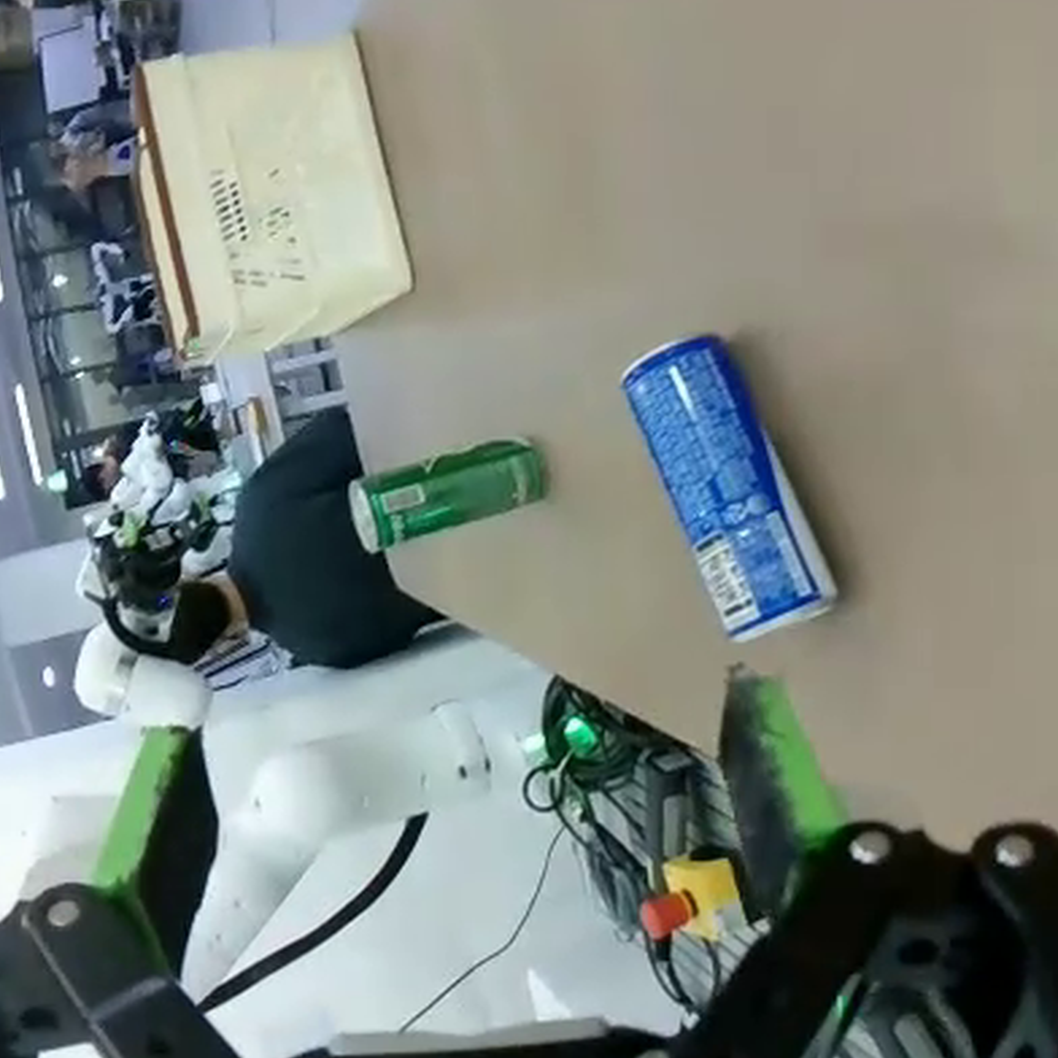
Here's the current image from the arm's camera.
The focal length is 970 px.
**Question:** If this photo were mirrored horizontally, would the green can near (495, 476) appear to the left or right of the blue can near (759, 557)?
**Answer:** Right.

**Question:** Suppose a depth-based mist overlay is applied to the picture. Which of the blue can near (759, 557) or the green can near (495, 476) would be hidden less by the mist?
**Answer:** The blue can.

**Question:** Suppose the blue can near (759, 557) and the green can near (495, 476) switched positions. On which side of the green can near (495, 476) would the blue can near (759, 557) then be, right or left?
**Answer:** Left.

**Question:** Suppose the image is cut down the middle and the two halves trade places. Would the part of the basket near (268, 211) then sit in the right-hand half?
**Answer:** Yes.

